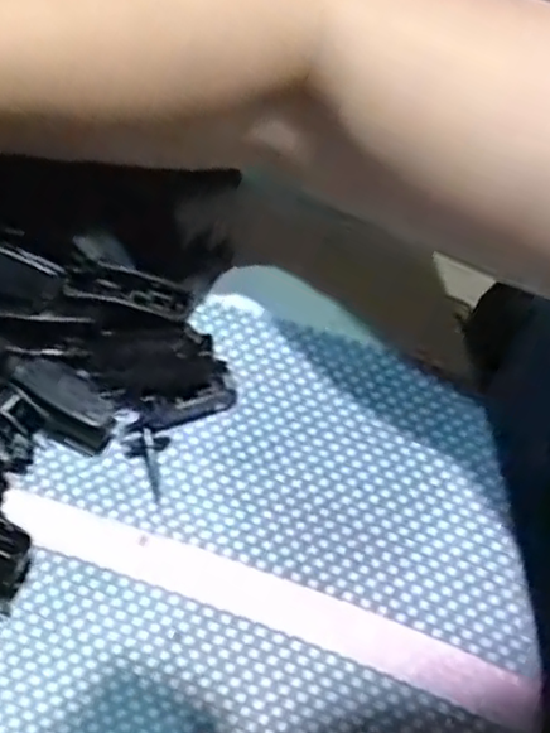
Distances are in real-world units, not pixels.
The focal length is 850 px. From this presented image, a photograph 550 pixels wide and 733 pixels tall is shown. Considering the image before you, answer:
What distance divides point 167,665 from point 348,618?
0.068 metres

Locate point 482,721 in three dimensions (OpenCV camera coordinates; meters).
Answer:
(0.071, 0.123, 0.291)

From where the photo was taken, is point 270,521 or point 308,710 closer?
point 308,710

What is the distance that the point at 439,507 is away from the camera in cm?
32.7

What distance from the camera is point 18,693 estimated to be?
0.950 ft

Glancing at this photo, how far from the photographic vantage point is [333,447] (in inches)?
13.36

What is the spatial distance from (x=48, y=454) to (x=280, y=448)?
0.093m

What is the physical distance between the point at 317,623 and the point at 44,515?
111 millimetres

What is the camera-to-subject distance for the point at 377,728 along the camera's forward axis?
29.0cm

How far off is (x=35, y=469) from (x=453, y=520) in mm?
164

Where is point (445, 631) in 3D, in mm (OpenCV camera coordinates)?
(61, 96, 305)

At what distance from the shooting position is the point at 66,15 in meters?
0.252

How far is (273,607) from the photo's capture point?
12.10 inches

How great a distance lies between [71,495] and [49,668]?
6.6 cm

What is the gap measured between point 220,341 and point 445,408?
0.317 ft

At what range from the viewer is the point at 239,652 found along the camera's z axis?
0.983 ft

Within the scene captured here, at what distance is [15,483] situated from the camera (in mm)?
327

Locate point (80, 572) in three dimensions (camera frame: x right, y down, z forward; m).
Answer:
(-0.074, 0.078, 0.310)

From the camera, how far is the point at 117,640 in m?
0.300
